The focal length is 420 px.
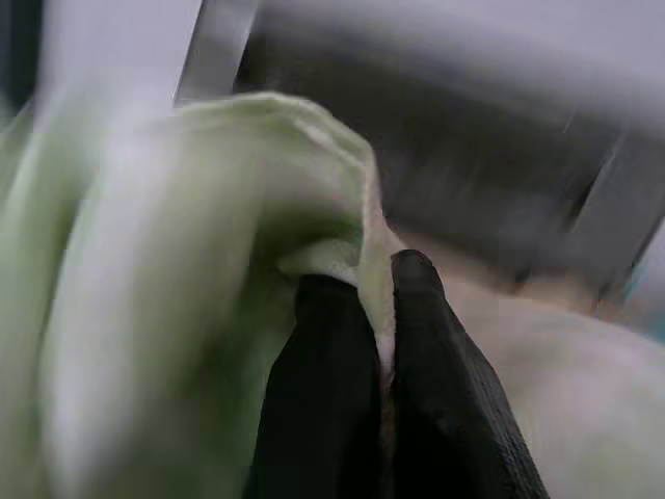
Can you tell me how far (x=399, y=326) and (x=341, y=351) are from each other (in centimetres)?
1.0

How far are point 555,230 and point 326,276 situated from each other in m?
0.299

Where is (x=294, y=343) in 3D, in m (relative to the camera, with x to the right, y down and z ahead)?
(-0.005, 0.014, 0.060)

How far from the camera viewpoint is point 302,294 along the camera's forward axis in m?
0.068

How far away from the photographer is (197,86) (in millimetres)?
368

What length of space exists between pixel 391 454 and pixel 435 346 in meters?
0.017

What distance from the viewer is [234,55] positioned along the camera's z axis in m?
0.361

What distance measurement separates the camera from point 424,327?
0.061m

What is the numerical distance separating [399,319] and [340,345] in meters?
0.010

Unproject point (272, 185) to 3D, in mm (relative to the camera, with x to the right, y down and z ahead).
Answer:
(-10, -10, 68)

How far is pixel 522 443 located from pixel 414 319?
0.021 meters

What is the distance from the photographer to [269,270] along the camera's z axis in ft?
0.241

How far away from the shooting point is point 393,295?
0.065 metres

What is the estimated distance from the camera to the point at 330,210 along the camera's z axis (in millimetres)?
68

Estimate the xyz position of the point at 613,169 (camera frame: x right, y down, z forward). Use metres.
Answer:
(0.202, -0.054, 0.300)

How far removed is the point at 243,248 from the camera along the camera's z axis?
0.234ft

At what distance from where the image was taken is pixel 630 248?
0.983 feet

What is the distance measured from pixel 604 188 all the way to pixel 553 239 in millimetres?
49
